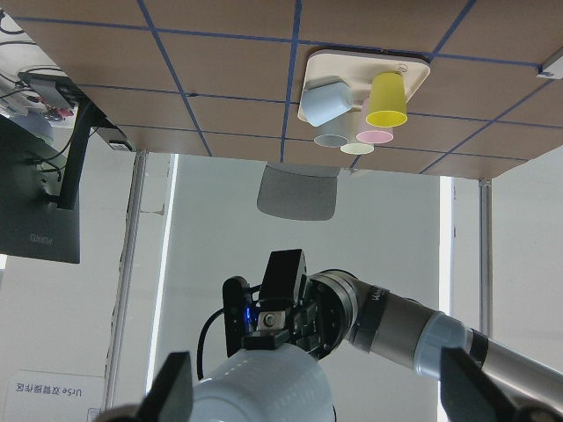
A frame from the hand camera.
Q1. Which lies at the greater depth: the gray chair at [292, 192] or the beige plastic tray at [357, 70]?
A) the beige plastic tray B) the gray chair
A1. B

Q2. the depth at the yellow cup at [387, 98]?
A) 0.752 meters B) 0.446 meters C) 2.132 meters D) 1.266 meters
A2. A

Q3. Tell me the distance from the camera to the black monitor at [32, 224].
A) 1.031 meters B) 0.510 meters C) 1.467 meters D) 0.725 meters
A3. A

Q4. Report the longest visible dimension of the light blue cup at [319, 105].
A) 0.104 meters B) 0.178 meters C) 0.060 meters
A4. A

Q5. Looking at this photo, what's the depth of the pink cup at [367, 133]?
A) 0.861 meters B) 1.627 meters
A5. A

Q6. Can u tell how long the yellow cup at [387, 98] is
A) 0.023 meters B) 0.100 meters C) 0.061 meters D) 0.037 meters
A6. B

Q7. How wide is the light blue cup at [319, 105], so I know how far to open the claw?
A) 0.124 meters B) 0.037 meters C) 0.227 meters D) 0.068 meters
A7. D

